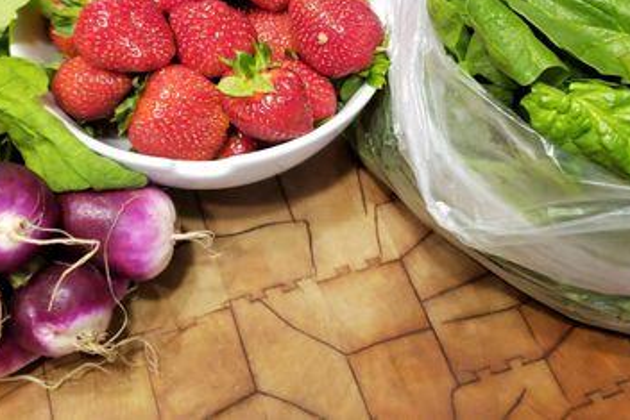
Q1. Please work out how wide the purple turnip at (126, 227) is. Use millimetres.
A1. About 40 millimetres, judging by the image.

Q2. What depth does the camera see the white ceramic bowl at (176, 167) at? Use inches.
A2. That's 19.0 inches.

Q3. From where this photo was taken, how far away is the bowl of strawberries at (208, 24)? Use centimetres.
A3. The camera is 48.5 centimetres from the bowl of strawberries at (208, 24).

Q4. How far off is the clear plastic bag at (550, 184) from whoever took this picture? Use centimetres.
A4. Maybe 46.3 centimetres.

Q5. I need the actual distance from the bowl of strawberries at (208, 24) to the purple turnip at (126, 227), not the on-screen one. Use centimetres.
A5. Just about 10.0 centimetres.

